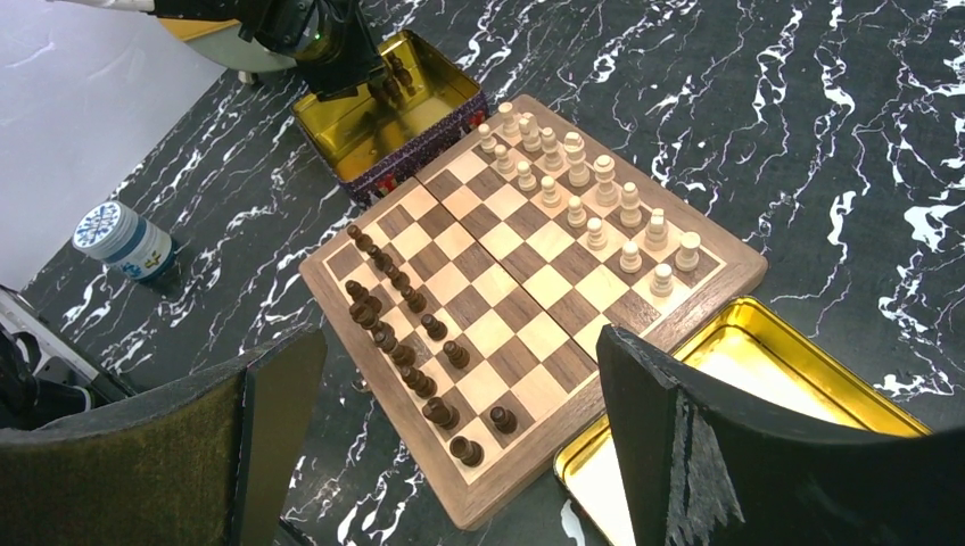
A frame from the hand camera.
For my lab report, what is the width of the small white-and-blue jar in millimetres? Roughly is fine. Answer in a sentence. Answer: The small white-and-blue jar is roughly 62 mm across.
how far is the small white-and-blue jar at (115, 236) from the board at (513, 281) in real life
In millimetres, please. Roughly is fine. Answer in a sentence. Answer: Measured point to point, the board at (513, 281) and the small white-and-blue jar at (115, 236) are 431 mm apart.
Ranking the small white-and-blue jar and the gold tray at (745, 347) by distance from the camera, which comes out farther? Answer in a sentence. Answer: Of the small white-and-blue jar and the gold tray at (745, 347), the one farther from the camera is the small white-and-blue jar.
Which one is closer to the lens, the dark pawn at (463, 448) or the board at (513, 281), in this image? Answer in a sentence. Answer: Of the dark pawn at (463, 448) and the board at (513, 281), nearest the camera position is the dark pawn.
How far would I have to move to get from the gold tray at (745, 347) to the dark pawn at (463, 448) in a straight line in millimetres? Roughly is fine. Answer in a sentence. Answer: The direct distance between the gold tray at (745, 347) and the dark pawn at (463, 448) works out to 207 mm.
